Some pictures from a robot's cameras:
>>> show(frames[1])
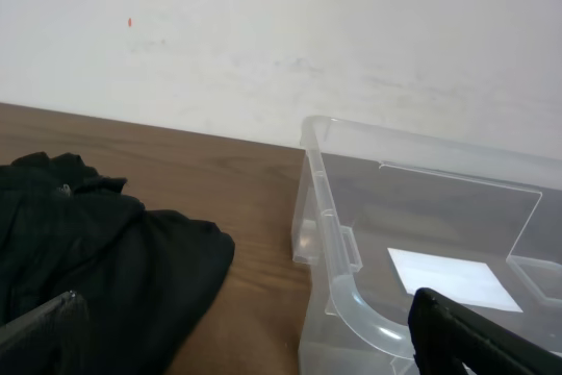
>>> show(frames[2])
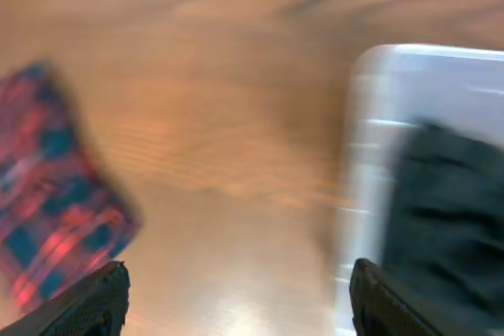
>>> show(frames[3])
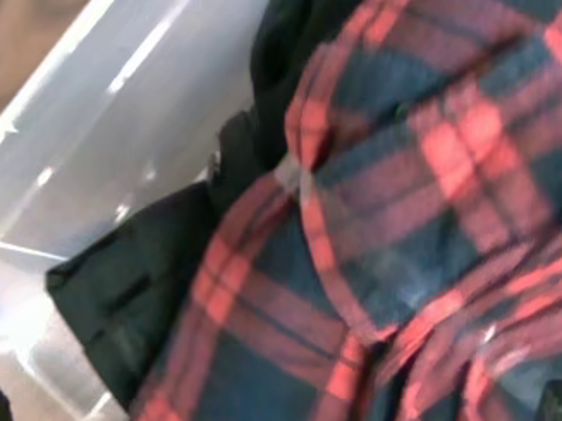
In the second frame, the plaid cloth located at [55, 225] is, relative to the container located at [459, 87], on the left.
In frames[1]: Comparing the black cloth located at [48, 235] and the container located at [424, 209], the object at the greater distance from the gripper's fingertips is the container.
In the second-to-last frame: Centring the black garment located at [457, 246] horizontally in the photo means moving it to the left.
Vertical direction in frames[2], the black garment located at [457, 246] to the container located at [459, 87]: up.
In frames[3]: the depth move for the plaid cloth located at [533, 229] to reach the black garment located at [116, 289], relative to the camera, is farther
